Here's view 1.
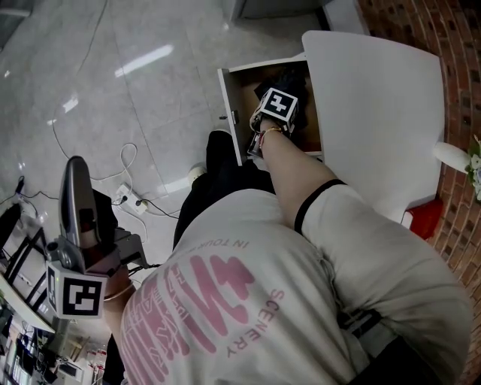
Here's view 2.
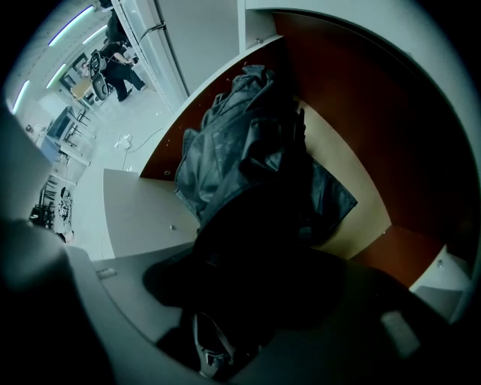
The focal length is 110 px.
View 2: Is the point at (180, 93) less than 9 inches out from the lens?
no
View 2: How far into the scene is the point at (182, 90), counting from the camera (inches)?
13.1
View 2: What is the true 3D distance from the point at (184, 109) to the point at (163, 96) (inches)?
38.9
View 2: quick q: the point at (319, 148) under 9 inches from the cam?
yes
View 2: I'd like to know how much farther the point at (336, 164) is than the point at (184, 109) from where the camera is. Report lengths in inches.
1.0
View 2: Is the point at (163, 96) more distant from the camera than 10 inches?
yes
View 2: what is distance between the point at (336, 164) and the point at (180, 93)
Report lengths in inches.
21.5
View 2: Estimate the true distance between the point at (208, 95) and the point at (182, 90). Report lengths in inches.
15.9
